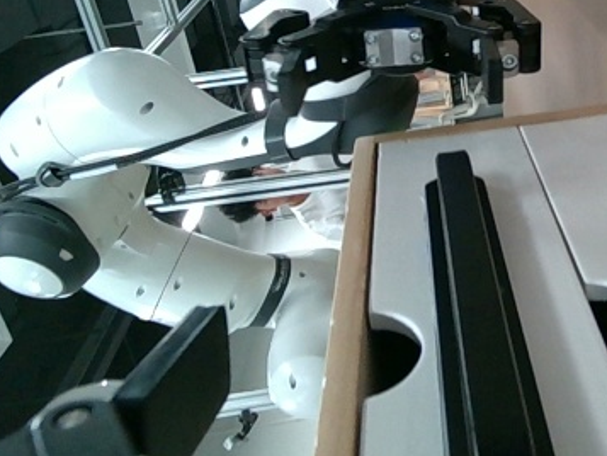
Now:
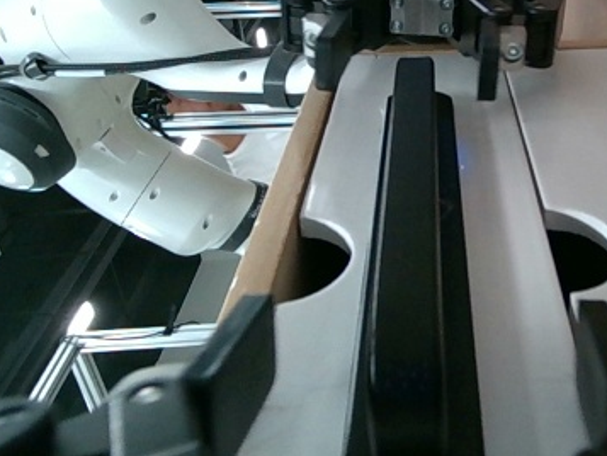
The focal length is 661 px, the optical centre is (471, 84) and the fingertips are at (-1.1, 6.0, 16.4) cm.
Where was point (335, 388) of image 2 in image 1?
out of view
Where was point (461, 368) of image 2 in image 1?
[541, 443]
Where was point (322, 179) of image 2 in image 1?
[379, 271]
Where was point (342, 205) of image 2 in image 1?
[403, 294]
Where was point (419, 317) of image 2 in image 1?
[502, 404]
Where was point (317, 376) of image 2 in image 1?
out of view
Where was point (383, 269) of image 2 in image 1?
[463, 363]
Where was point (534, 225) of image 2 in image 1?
[577, 297]
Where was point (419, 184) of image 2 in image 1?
[480, 275]
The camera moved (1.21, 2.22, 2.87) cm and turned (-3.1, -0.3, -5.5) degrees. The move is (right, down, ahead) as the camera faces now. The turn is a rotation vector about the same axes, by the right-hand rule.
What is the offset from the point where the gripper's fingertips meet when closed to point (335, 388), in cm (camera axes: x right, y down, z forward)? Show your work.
Match in image 1: out of view, so can't triangulate
Depth by eye ≈ 14.9 cm
Right of the camera = (x - centre x) · depth / focal length = (335 - 471) · 14.9 / 661 = -3.1 cm
Down from the camera = (y - centre y) · depth / focal length = (388 - 84) · 14.9 / 661 = 6.9 cm
From the fingertips = (right, down, depth) - fingertips = (-3.1, 6.9, 14.9) - (-1.1, 6.0, 16.4) = (-2.0, 0.9, -1.5) cm
Is that point where the fingertips would close? maybe
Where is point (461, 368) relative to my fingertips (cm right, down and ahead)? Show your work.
Match in image 1: (541, 443)
Lens distortion: small
Without the rotation = (541, 443) rotated by (3.1, 0.3, 5.5) degrees = (510, 403)
Disparity in x = 510 - 461 = 49 px
Pixels from centre = 510 - 471 = 39 px
Depth = (focal length · move right - pixels from centre · move ahead) / disparity = (661 · 1.21 - 39 · 2.87) / 49 = (799.81 - 111.93) / 49 = 687.88 / 49 = 14.0 cm
Right of the camera = (x - centre x) · depth / focal length = (461 - 471) · 14.0 / 661 = -0.2 cm
Down from the camera = (y - centre y) · depth / focal length = (368 - 84) · 14.0 / 661 = 6.0 cm
From the fingertips = (right, down, depth) - fingertips = (-0.2, 6.0, 14.0) - (-1.1, 6.0, 16.4) = (0.9, 0.0, -2.4) cm
Is that point where the fingertips would close? yes
